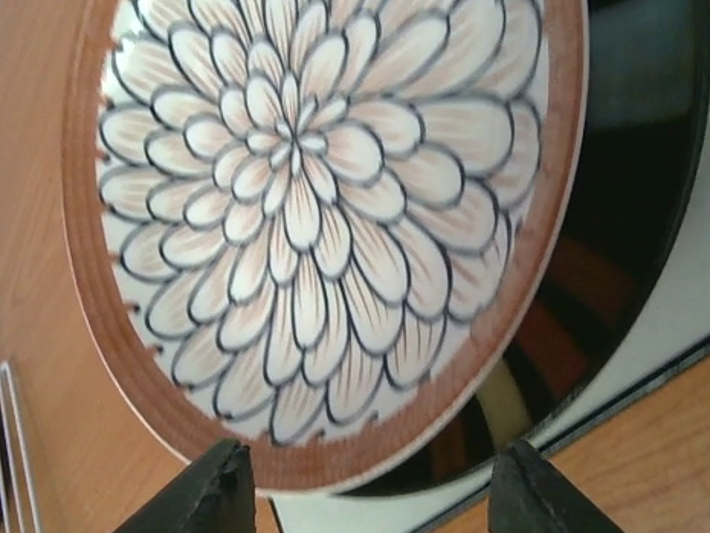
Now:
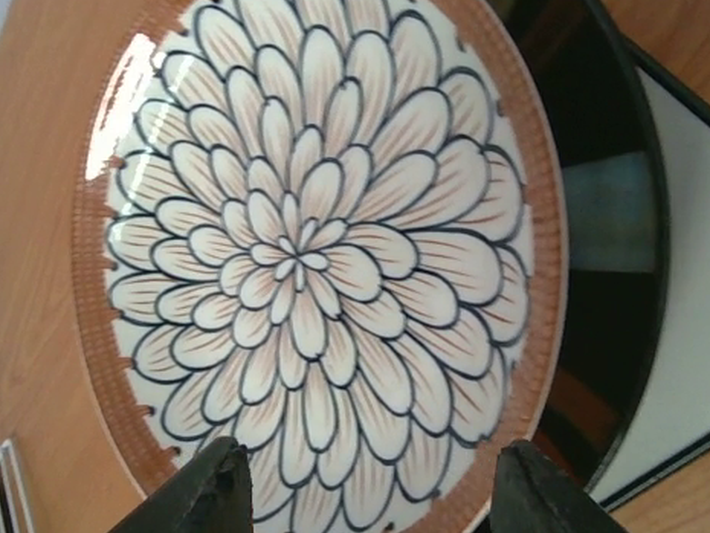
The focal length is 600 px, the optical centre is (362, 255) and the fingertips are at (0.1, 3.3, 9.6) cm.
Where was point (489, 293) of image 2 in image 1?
[497, 159]
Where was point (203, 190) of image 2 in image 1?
[202, 77]
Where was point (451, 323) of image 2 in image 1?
[454, 199]
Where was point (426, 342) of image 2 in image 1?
[426, 224]
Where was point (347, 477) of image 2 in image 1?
[333, 372]
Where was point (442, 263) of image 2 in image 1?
[448, 134]
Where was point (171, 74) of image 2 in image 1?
out of view
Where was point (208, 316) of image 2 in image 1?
[200, 213]
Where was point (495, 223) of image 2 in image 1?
[509, 77]
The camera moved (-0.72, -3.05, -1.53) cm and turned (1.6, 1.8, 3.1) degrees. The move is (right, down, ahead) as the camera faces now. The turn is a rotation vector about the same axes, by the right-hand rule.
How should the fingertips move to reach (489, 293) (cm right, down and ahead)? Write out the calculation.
Match in image 1: (497, 159)
Lens distortion: small
Without the rotation = (497, 159) rotated by (-1.6, -1.8, -3.1) degrees = (472, 170)
Parallax in y = 170 − 293 = -123 px
Pixels from centre = 170 − 255 = -85 px
Depth = (focal length × move down − pixels from centre × move ahead) / parallax = (600 × (-3.05) − (-85) × (-1.53)) / (-123) = (-1830 − 130.05) / (-123) = -1960.05 / (-123) = 15.9 cm
Right of the camera = (x − centre x) × depth / focal length = (489 − 362) × 15.9 / 600 = 3.4 cm
Down from the camera = (y − centre y) × depth / focal length = (293 − 255) × 15.9 / 600 = 1.0 cm
Offset = (right, down, depth) − fingertips = (3.4, 1.0, 15.9) − (0.1, 3.3, 9.6) = (3.3, -2.3, 6.3) cm
If I closed now, would that point be between the fingertips? no
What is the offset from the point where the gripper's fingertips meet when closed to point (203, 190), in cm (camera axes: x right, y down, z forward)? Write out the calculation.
Match in image 1: (202, 77)
Lens distortion: small
Without the rotation = (202, 77) rotated by (-1.6, -1.8, -3.1) degrees = (174, 103)
Parallax in y = 103 − 190 = -87 px
Pixels from centre = 103 − 255 = -152 px
Depth = (focal length × move down − pixels from centre × move ahead) / parallax = (600 × (-3.05) − (-152) × (-1.53)) / (-87) = (-1830 − 232.56) / (-87) = -2062.56 / (-87) = 23.7 cm
Right of the camera = (x − centre x) × depth / focal length = (203 − 362) × 23.7 / 600 = -6.3 cm
Down from the camera = (y − centre y) × depth / focal length = (190 − 255) × 23.7 / 600 = -2.6 cm
Offset = (right, down, depth) − fingertips = (-6.3, -2.6, 23.7) − (0.1, 3.3, 9.6) = (-6.4, -5.9, 14.1) cm
If I closed now, would that point be between the fingertips? no
